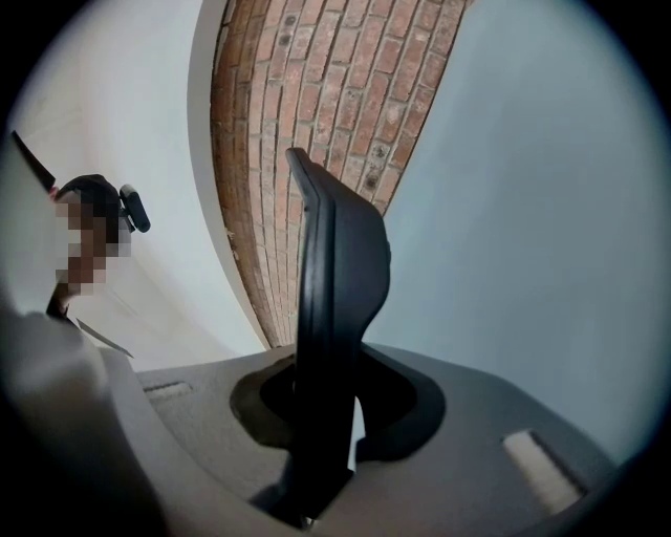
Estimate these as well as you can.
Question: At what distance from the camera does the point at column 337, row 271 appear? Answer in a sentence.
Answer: The distance between the lens and the point at column 337, row 271 is 8.0 centimeters.

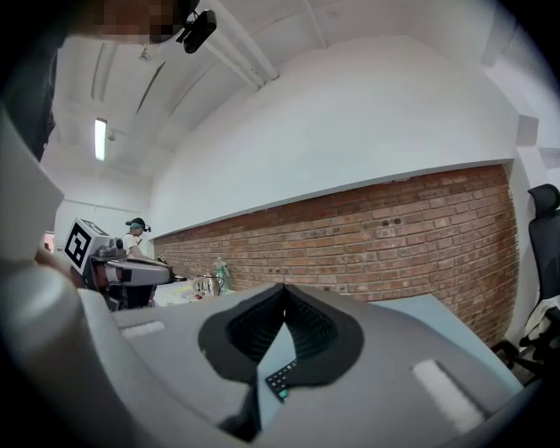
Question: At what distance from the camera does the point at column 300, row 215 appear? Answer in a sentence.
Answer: The distance between the lens and the point at column 300, row 215 is 88.9 centimeters.

